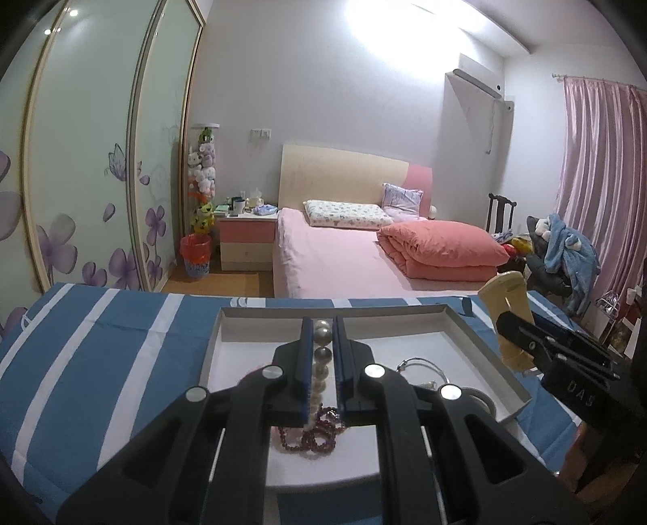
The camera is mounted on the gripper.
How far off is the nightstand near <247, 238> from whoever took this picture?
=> approximately 183.2 cm
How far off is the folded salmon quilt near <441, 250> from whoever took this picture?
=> approximately 113.1 cm
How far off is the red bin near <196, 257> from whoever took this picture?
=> approximately 168.8 cm
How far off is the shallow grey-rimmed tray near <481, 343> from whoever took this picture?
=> approximately 26.6 cm
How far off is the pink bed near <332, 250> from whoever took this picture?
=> approximately 139.3 cm
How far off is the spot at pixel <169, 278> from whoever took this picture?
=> approximately 168.6 cm
